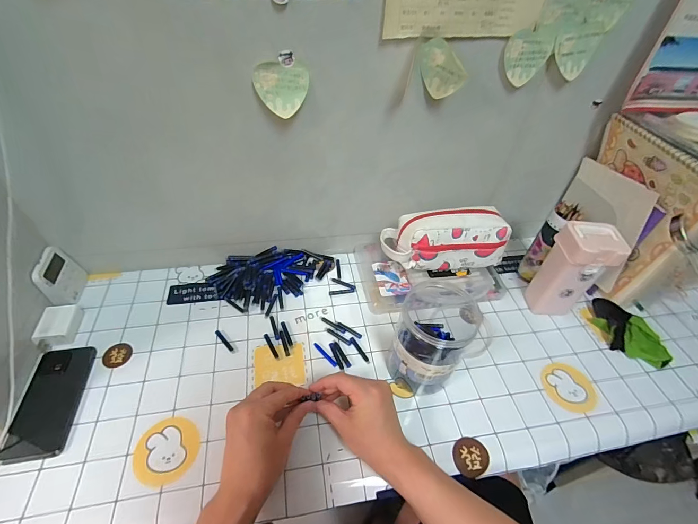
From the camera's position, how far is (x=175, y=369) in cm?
51.6

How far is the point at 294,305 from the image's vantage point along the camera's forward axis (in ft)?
2.008

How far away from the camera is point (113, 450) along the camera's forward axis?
43.7cm

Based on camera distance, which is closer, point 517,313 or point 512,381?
point 512,381

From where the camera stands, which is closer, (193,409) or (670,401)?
(193,409)

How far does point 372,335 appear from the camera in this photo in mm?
579

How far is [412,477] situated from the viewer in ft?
1.276

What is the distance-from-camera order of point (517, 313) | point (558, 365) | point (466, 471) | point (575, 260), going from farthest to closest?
point (517, 313) → point (558, 365) → point (575, 260) → point (466, 471)

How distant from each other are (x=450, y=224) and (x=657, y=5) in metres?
0.391

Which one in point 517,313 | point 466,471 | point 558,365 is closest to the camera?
point 466,471

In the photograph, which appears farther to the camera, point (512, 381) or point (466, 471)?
point (512, 381)

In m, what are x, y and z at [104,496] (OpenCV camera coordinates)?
(-0.287, 0.275, 0.406)

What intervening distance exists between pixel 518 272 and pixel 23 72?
83.0 centimetres

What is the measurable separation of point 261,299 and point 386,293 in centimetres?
22.2

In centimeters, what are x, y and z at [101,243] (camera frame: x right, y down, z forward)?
(-43.3, -3.3, 60.5)

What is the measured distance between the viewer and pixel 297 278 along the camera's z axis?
0.647 m

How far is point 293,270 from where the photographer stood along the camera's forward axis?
65.7 cm

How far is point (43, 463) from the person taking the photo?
0.421 metres

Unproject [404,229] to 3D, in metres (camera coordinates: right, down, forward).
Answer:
(0.095, -0.055, 0.587)

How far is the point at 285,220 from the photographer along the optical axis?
25.90 inches

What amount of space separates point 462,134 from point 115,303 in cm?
65.5

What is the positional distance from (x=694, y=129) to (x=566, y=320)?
347mm

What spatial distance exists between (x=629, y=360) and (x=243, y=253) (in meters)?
0.708
